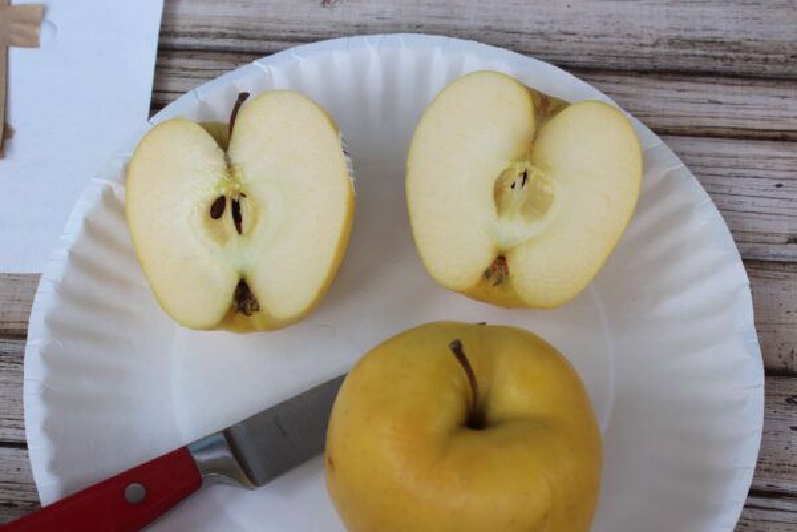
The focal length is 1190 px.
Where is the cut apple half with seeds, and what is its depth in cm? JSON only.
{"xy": [242, 213], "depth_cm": 36.8}
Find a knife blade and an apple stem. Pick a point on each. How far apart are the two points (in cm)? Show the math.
Knife blade: at (271, 438), depth ≈ 36.2 cm
Apple stem: at (473, 385), depth ≈ 31.7 cm
Difference in the image plane ≈ 6.2 cm
Depth difference = 36.2 - 31.7 = 4.5 cm
Distance = √(difference in the image plane² + depth difference²) = √(6.2² + 4.5²) = 7.7 cm
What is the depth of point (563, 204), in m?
0.36
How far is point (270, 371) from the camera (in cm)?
38.3
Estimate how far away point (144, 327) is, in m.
0.39
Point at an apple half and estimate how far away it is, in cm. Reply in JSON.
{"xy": [518, 189], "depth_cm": 36.4}
